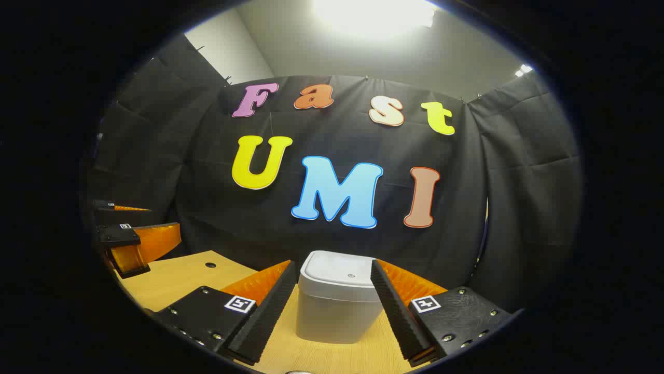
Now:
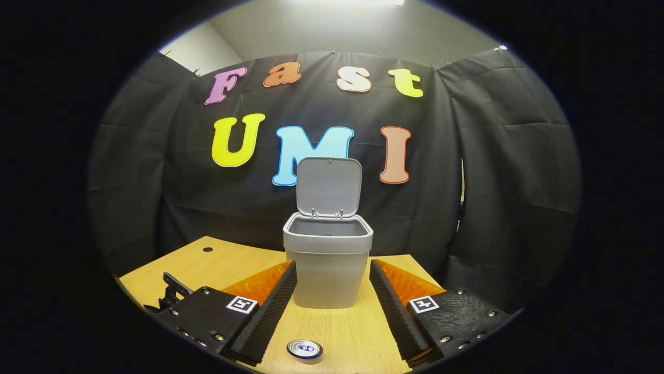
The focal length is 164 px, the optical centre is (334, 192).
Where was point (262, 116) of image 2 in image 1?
[289, 140]
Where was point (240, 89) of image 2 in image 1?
[270, 106]
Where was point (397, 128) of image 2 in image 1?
[427, 169]
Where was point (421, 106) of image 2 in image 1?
[451, 144]
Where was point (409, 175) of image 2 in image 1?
[433, 220]
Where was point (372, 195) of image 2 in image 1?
[393, 237]
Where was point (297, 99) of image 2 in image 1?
[327, 127]
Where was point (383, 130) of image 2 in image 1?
[412, 170]
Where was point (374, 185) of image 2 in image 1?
[397, 228]
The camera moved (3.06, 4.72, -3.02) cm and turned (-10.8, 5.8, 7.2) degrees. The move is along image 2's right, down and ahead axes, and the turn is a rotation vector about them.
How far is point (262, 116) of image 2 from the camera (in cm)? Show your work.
Match in image 1: (289, 140)
Lens distortion: too large to triangulate
Estimated depth ≈ 67.4 cm
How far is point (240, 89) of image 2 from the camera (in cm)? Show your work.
Match in image 1: (270, 106)
Lens distortion: too large to triangulate
Estimated depth ≈ 65.8 cm
